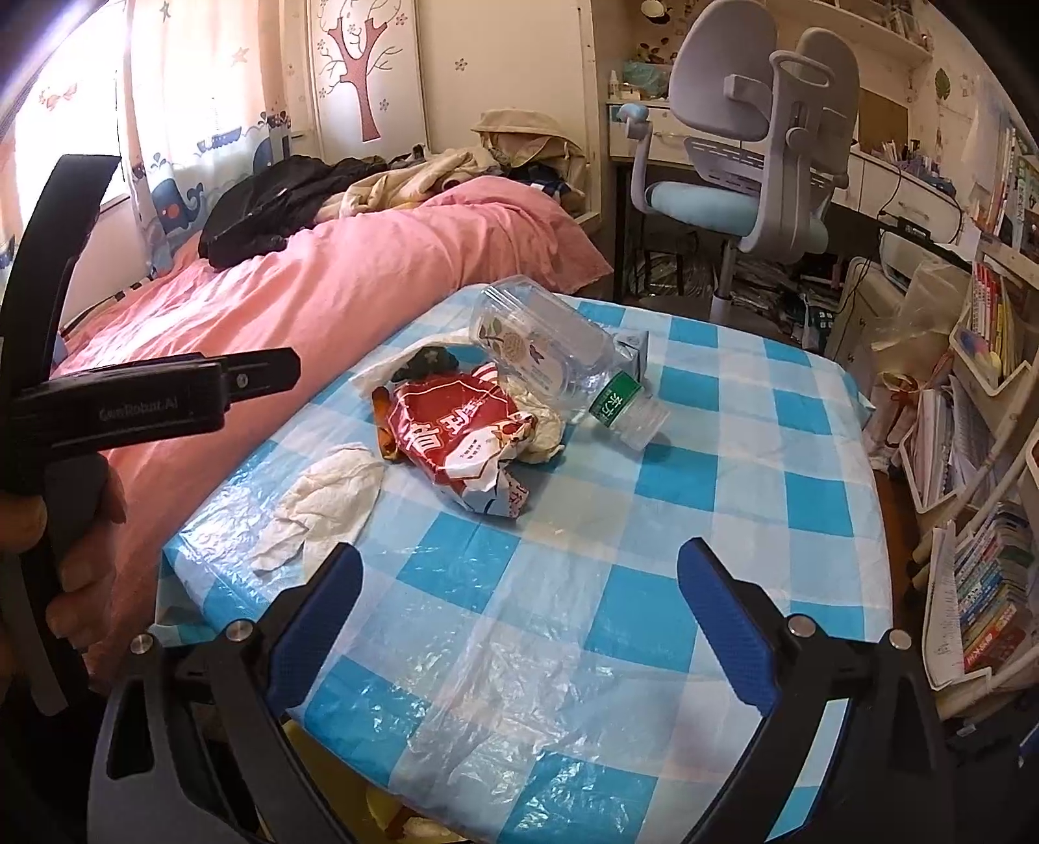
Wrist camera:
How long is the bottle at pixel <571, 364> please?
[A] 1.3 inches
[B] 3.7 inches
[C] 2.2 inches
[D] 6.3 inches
D
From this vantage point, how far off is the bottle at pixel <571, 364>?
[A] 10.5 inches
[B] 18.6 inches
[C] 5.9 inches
A
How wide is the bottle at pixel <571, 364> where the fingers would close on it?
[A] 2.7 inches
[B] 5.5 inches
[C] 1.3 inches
A
